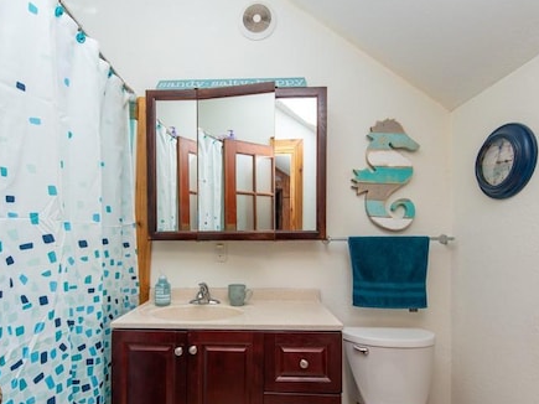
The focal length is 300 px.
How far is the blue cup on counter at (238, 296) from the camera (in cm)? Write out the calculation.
Edge pixels: (227, 294), (251, 294)
True size ≈ 12.2 cm
Size in the image = 251 - 227 = 24 px
Distance = focal length × true size / size in the image = 300 × 12.2 / 24 = 152.5 cm
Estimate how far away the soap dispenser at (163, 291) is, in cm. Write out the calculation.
Edge pixels: (162, 275), (162, 306)
True size ≈ 15.9 cm
Size in the image = 306 - 275 = 31 px
Distance = focal length × true size / size in the image = 300 × 15.9 / 31 = 153.9 cm
